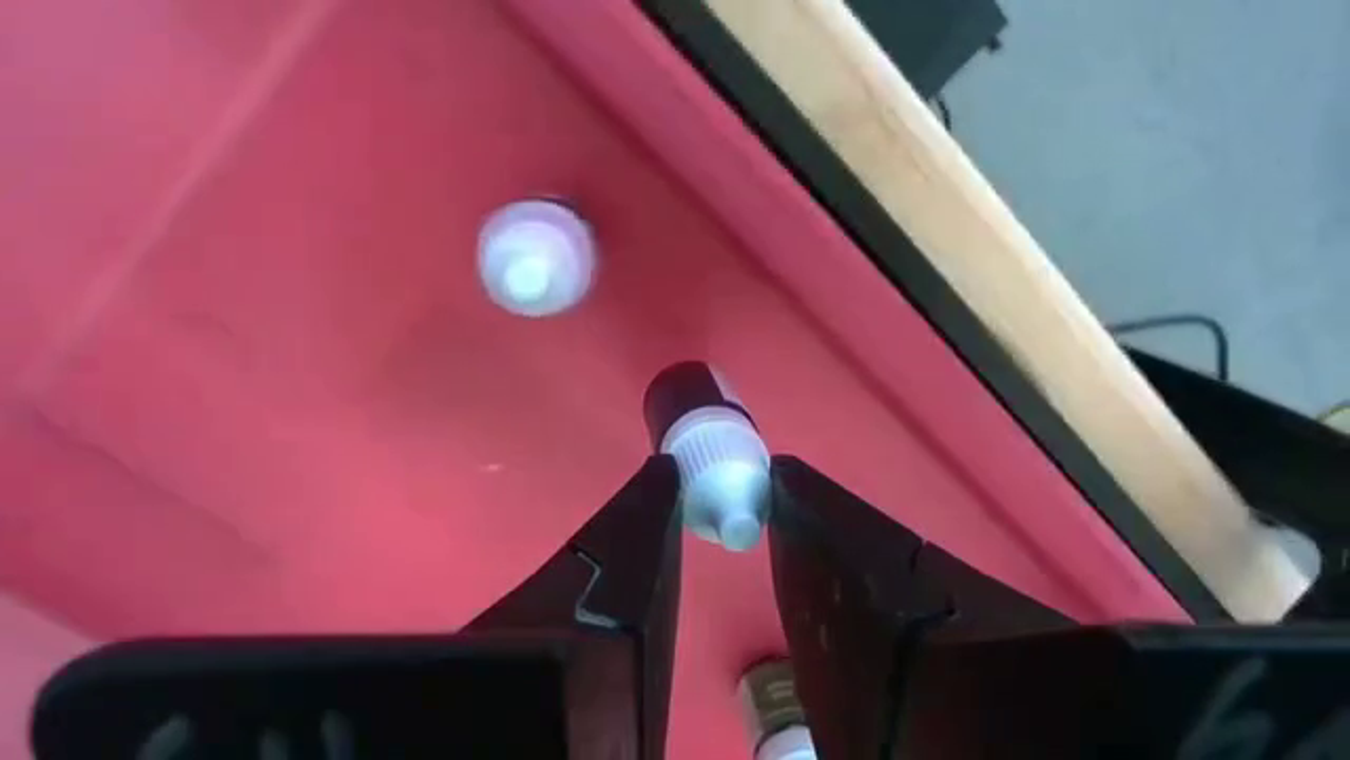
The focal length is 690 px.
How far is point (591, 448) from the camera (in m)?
0.157
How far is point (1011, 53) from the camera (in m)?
0.944
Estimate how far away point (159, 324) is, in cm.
14.0
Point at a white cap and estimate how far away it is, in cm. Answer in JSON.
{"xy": [536, 243], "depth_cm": 9.8}
